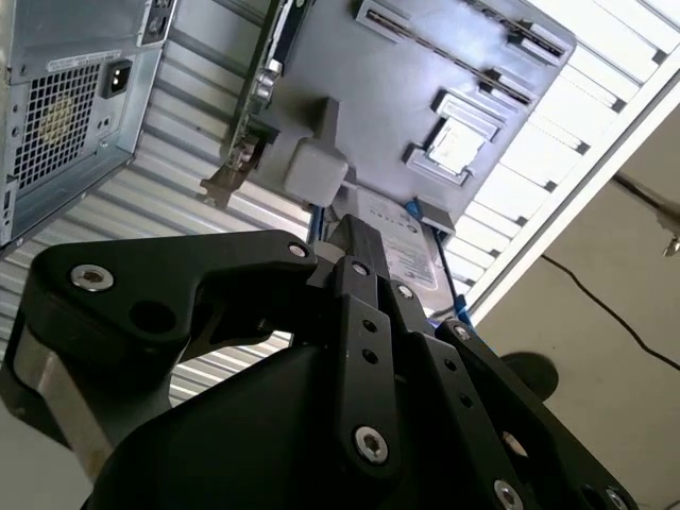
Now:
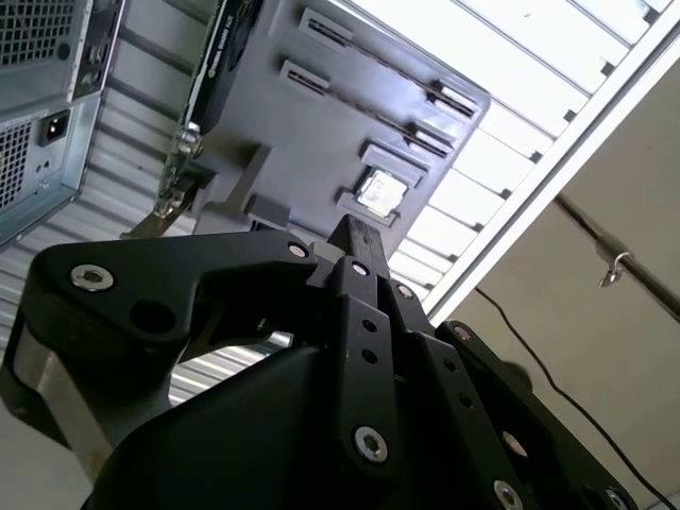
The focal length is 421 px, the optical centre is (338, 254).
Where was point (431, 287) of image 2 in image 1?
[497, 254]
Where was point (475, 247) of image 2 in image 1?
[546, 208]
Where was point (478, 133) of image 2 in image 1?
[559, 81]
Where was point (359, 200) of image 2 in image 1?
[431, 156]
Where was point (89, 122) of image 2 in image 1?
[148, 79]
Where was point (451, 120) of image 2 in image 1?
[532, 65]
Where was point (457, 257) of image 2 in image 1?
[526, 220]
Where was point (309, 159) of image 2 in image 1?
[379, 114]
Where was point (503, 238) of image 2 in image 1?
[577, 198]
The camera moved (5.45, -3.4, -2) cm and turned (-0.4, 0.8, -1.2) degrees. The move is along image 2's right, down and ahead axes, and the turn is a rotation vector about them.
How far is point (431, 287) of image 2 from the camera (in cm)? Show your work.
Match in image 1: (497, 254)
Lens distortion: small
With the camera's turn undone = (497, 254) rotated by (0.4, -0.8, 1.2) degrees = (490, 254)
Shift in x = 490 - 431 = 59 px
Pixels from centre = 490 - 338 = 152 px
Depth = (focal length × move right - pixels from centre × move ahead) / shift = (421 × 5.45 - 152 × (-2)) / 59 = (2294.45 - (-304)) / 59 = 2598.45 / 59 = 44.0 cm
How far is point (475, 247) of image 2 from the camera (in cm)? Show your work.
Match in image 1: (546, 208)
Lens distortion: small
With the camera's turn undone = (546, 208) rotated by (0.4, -0.8, 1.2) degrees = (540, 210)
Shift in x = 540 - 475 = 65 px
Pixels from centre = 540 - 338 = 202 px
Depth = (focal length × move right - pixels from centre × move ahead) / shift = (421 × 5.45 - 202 × (-2)) / 65 = (2294.45 - (-404)) / 65 = 2698.45 / 65 = 41.5 cm
